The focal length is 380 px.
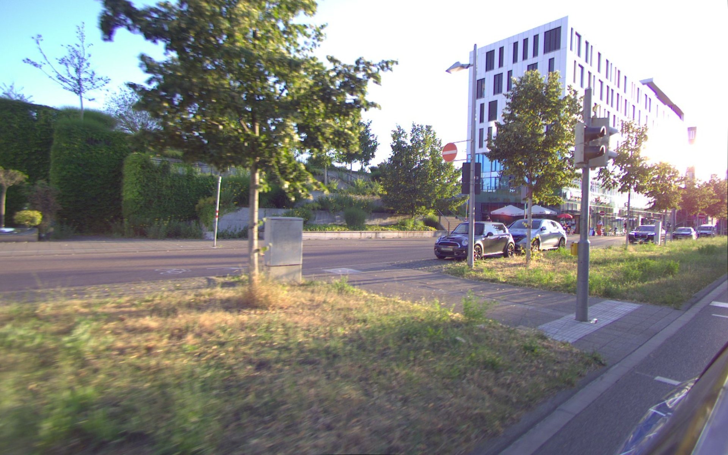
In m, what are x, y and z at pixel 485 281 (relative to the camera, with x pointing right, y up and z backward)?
(3.17, -1.40, -9.45)

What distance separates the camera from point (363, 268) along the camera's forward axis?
1120 centimetres

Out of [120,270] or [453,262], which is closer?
[120,270]

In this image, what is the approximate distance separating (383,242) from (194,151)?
629 inches

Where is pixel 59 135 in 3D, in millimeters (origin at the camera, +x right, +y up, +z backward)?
(-15509, 4383, -19470)

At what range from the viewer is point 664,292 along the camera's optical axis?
307 inches

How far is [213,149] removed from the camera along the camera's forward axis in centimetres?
496

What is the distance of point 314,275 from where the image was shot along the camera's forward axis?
31.7 feet

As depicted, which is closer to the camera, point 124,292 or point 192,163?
point 192,163

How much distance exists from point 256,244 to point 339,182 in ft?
83.4

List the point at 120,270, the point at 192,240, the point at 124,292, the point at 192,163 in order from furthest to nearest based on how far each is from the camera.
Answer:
the point at 192,240 > the point at 120,270 > the point at 124,292 > the point at 192,163

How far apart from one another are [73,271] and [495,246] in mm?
12920

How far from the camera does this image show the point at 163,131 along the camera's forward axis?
4901mm

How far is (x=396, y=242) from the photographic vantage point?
20.8m

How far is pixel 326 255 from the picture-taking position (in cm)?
1403

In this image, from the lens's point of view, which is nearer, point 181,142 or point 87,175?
point 181,142

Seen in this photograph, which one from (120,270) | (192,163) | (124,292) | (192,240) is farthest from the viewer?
(192,240)

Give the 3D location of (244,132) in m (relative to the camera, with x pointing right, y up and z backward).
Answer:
(-1.71, 1.30, -5.61)

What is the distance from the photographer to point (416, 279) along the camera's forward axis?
31.3ft

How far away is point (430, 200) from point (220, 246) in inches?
588

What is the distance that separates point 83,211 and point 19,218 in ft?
21.0

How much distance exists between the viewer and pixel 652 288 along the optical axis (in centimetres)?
755

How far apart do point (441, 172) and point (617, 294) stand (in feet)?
64.0
